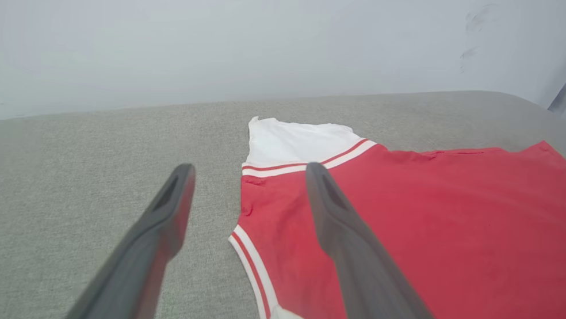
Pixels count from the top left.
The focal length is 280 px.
The spot at pixel column 135, row 69 has a depth from the camera of 22 in.
Measured from the camera, the spot at pixel column 360, row 19 is 25 in away.
The range from the camera to the spot at pixel column 125, row 188 is 11 in.
Of the spot at pixel column 251, row 118 and the spot at pixel column 249, row 7, the one nearer the lens is the spot at pixel column 251, row 118.
The range from the camera to the spot at pixel column 3, row 240 is 8 in.
The distance from the camera to the spot at pixel column 553, row 242 is 11 in.
